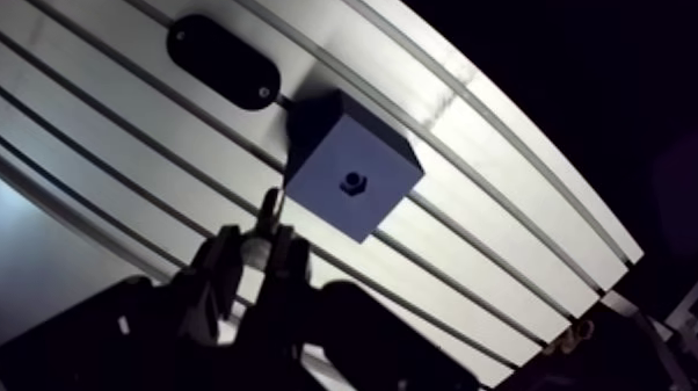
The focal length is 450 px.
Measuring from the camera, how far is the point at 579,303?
483 millimetres

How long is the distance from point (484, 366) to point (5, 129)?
0.618 m

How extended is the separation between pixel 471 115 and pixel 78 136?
358 millimetres

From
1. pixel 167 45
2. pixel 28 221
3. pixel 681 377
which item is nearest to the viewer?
pixel 167 45

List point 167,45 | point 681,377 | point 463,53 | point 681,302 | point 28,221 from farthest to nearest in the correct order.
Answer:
point 681,302
point 681,377
point 28,221
point 463,53
point 167,45

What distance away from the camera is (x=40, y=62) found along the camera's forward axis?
326 millimetres

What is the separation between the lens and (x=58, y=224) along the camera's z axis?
1.253 feet

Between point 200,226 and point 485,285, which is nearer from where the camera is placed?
point 200,226

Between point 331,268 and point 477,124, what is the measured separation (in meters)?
0.196

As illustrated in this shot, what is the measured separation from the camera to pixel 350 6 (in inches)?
12.86

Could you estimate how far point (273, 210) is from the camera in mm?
194

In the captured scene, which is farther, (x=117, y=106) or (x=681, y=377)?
(x=681, y=377)

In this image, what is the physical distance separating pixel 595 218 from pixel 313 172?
317 mm

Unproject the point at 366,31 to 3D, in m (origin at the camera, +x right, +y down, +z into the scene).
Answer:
(0.015, -0.129, 0.335)

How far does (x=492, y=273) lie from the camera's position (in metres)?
0.450

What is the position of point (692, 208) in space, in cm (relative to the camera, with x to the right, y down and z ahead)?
(116.5, 4.0, 117.2)

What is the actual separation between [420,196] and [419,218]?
0.069 ft

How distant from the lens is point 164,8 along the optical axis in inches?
12.38

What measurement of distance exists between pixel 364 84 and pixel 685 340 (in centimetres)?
275.2

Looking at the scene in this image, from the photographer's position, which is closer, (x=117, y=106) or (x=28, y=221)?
(x=117, y=106)

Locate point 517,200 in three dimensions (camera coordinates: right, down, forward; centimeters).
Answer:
(16.4, 0.4, 41.1)

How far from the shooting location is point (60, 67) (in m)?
0.326

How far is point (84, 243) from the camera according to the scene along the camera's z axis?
1.296 ft
